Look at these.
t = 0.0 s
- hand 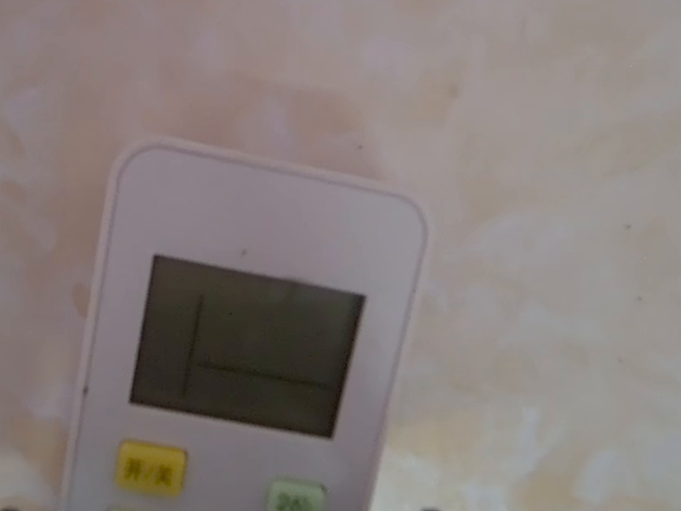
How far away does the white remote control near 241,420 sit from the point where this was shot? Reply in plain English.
The white remote control near 241,420 sits about 94 mm away.
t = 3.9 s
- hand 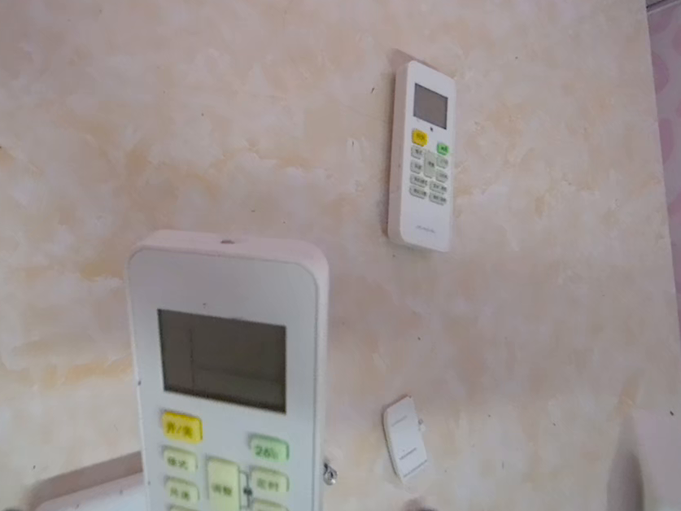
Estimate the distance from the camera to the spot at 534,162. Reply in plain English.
Somewhere near 554 mm.
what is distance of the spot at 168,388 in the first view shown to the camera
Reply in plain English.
The depth is 89 mm.
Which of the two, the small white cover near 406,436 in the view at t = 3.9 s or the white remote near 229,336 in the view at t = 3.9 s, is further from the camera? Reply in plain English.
The small white cover, it's more distant.
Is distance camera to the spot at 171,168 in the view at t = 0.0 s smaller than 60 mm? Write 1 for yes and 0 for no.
0
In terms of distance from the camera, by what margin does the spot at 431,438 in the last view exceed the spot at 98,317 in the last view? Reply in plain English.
by 162 mm
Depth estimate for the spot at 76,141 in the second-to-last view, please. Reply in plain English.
It's roughly 93 mm from the lens.
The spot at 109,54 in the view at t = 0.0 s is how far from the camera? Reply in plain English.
Looks like 92 mm.
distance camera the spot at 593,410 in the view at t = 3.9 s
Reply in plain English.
580 mm.
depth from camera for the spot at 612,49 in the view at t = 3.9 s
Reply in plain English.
Depth: 666 mm.
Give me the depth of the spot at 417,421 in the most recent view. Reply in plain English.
426 mm.
